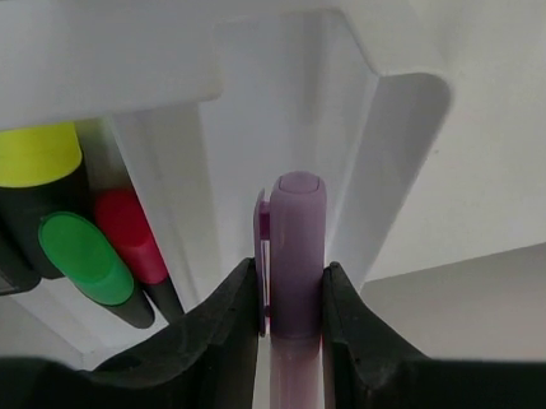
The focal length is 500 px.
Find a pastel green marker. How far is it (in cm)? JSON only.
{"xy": [77, 247], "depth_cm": 14.7}
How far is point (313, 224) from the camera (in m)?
0.121
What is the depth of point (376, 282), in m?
0.413
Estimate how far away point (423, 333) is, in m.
0.396
